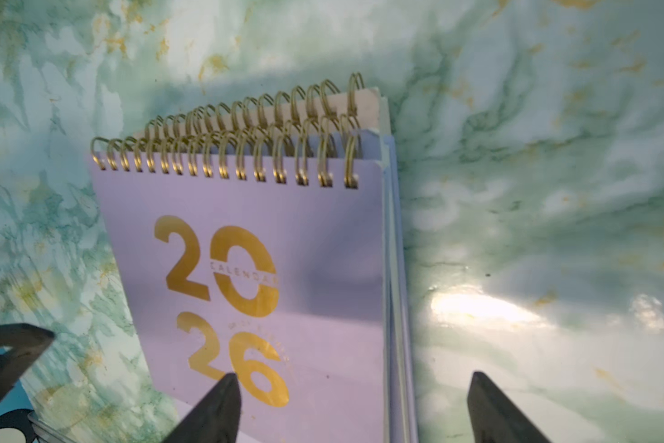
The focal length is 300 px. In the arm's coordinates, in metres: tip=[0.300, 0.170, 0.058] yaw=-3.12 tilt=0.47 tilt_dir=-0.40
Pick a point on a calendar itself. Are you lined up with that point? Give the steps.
Calendar itself: at (249, 201)
Where the gripper would land: (371, 347)
Offset right in the image ~ -0.051 m
Offset up in the image ~ 0.048 m
Image right, in the arm's axes = (cos(yaw), sin(yaw)) = (cos(-3.12), sin(-3.12)) = (-1.000, -0.022)
Image up, in the arm's axes = (-sin(yaw), cos(yaw)) = (0.022, -1.000)
Move = offset right * image right + offset up * image up = -0.051 * (-1.000, -0.022) + 0.048 * (0.022, -1.000) = (0.052, -0.047) m
Goal = tip + move = (0.300, 0.170) + (0.052, -0.047) = (0.352, 0.123) m
Distance to move = sqrt(0.052**2 + (-0.047)**2) = 0.070 m
Lined up (within 0.02 m)? 0.070 >= 0.02, so no
